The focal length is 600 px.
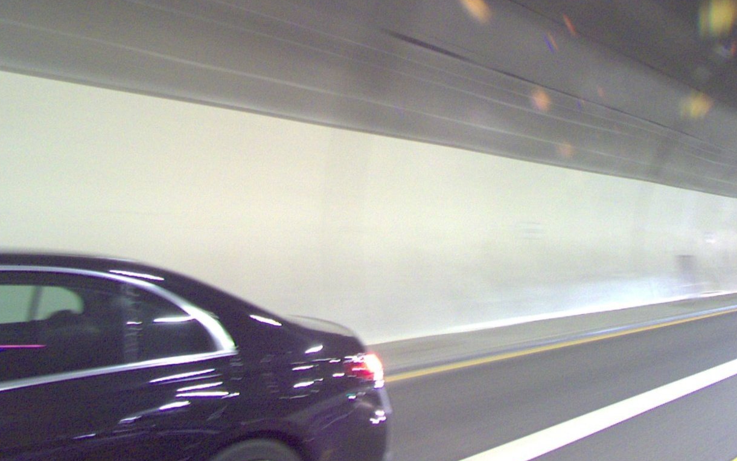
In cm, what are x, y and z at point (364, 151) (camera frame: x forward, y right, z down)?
(873, -7, -111)

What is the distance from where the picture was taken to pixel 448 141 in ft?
32.3

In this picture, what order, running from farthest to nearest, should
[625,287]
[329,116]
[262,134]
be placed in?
[625,287], [329,116], [262,134]

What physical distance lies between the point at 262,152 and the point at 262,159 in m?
0.10

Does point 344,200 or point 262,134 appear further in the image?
point 344,200

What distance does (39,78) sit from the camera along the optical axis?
5.69 meters

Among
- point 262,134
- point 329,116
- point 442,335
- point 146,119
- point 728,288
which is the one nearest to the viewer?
point 146,119

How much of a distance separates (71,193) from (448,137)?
5840mm

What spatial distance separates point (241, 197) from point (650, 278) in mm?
11996

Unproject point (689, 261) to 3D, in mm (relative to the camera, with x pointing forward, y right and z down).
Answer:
(17379, 9046, 844)

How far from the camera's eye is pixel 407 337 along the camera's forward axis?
9057mm

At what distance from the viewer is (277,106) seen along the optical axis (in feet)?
24.7

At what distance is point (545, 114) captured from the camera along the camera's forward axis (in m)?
11.2

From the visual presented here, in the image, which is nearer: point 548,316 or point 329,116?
point 329,116

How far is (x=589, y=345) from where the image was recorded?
913cm

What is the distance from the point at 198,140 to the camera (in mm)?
6964

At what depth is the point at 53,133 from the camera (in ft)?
19.4

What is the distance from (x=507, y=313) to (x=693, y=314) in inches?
196

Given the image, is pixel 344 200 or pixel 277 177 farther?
pixel 344 200

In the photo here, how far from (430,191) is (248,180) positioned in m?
3.46

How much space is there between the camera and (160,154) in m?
6.69

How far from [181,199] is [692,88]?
39.3ft

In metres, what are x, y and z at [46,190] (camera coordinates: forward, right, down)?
(5.94, -3.27, -0.40)
